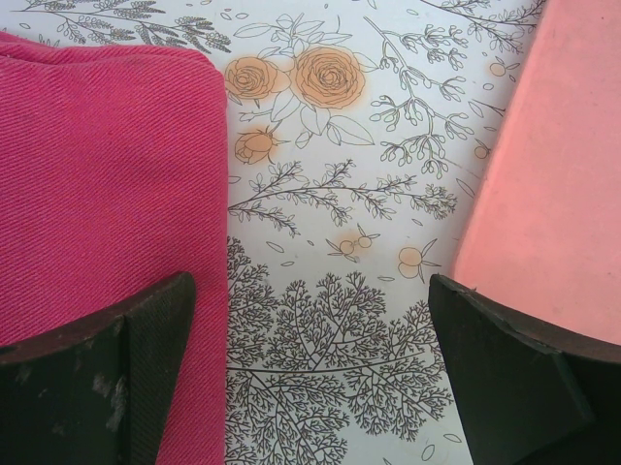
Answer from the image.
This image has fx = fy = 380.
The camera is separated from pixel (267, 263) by 17.3 cm.
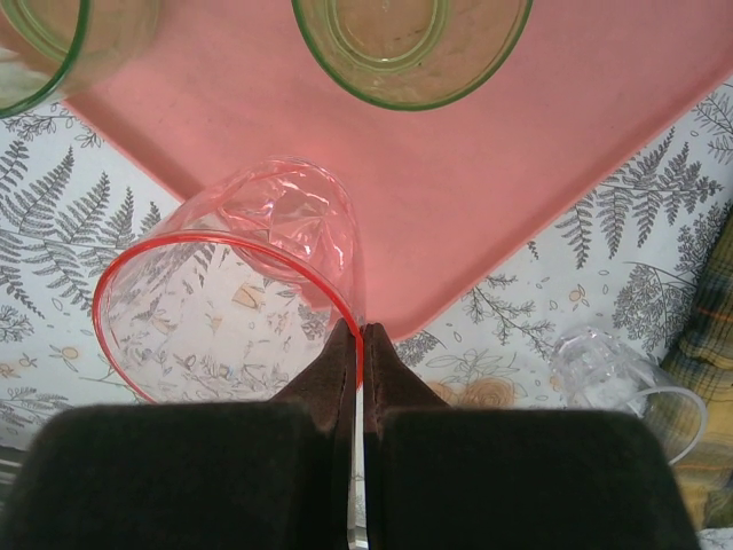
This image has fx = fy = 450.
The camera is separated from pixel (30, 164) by 21.9 cm.
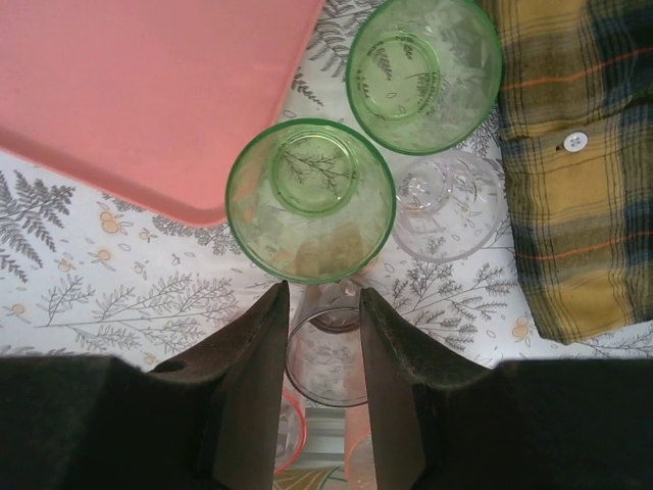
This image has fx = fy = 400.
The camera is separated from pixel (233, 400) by 6.3 cm.
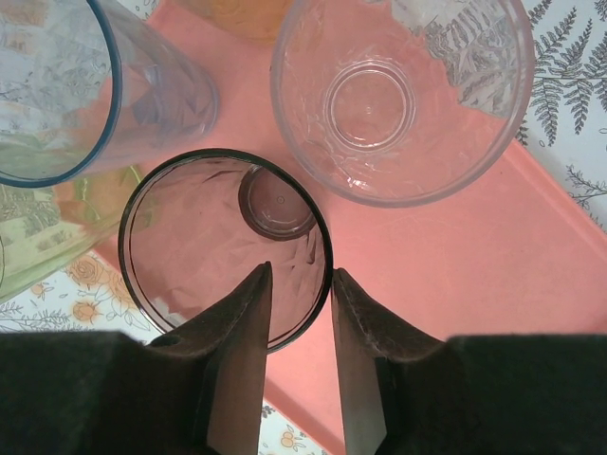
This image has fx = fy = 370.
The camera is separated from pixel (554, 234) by 26.1 cm.
